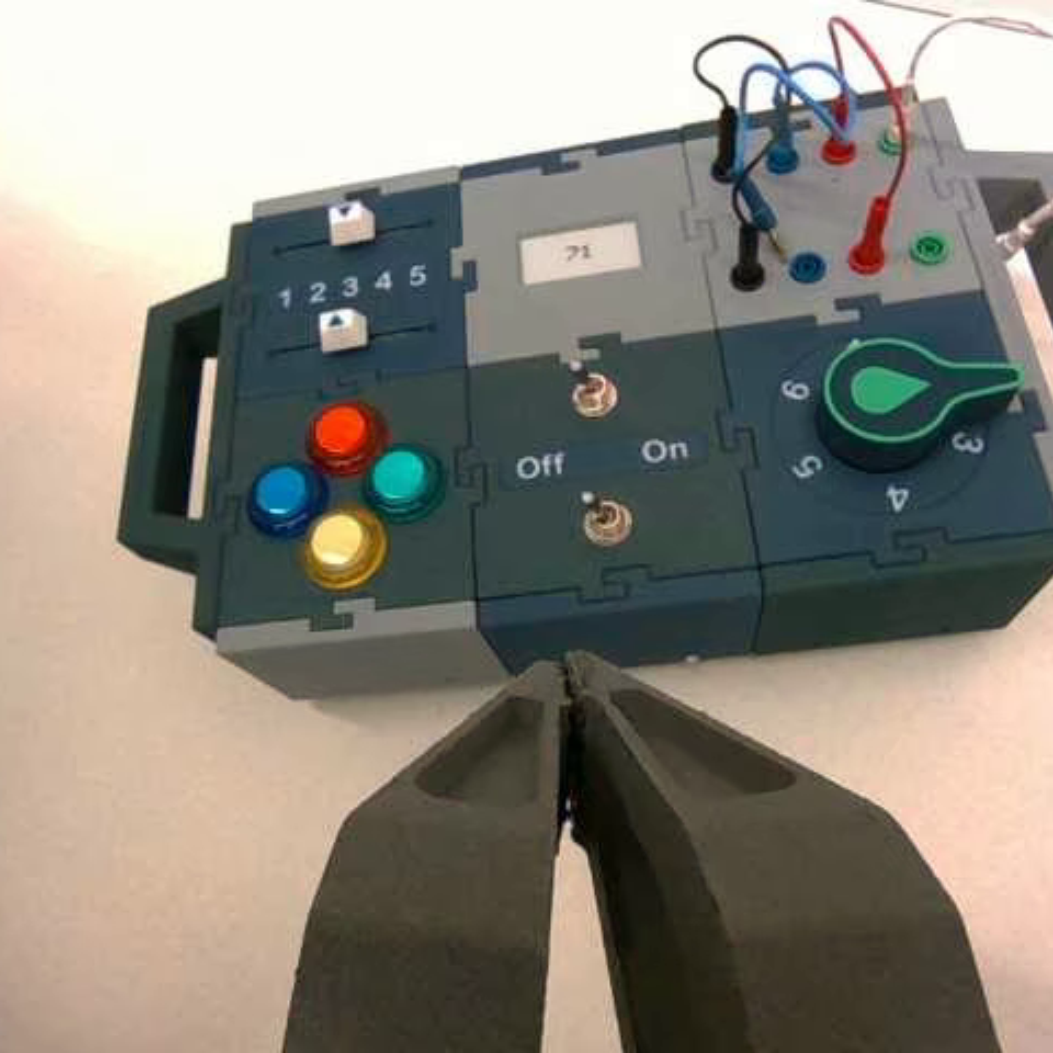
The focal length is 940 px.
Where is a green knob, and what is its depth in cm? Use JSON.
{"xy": [900, 395], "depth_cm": 32.1}
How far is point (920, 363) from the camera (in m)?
0.326
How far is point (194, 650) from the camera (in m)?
0.448
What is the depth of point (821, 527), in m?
0.329
